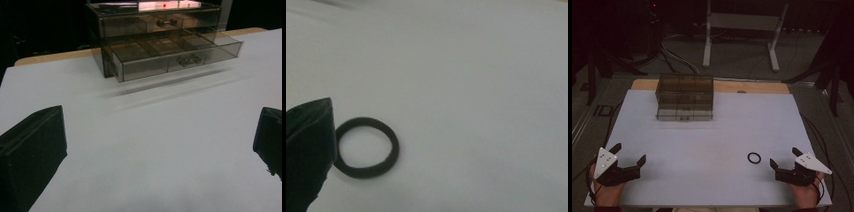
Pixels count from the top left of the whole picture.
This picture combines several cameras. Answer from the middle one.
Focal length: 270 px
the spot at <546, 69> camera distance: 264 mm.
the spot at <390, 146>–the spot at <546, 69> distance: 172 mm.
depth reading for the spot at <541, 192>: 171 mm.
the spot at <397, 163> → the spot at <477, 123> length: 69 mm.
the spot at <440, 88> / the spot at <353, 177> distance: 106 mm.
